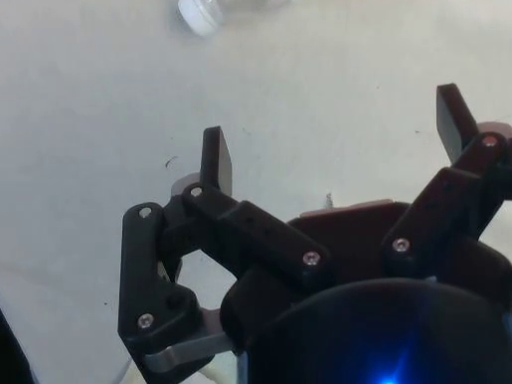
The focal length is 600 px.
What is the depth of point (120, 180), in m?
0.574
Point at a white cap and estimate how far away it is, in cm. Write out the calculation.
Position in the image: (193, 11)
Edge pixels: (186, 22), (205, 8)
Size in the image = sqrt((205 - 186)^2 + (22 - 8)^2) = 24 px
Actual size: about 1.7 cm
Distance = focal length * actual size / size in the image = 600 * 1.7 / 24 = 42.5 cm
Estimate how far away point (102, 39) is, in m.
0.487
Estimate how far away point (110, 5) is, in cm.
47.0
